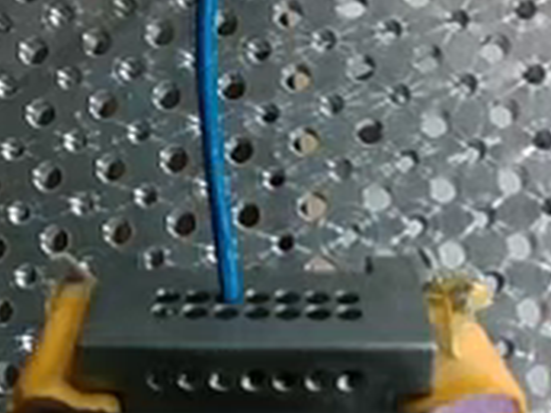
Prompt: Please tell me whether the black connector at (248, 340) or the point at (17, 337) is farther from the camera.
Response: point at (17, 337)

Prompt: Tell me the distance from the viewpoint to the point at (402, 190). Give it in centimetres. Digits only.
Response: 29.1

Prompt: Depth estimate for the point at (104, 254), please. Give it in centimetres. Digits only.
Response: 29.3

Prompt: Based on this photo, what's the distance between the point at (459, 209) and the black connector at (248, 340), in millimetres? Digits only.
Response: 186

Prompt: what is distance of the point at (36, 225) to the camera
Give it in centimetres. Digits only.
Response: 29.6

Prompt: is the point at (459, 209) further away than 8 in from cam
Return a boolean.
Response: true

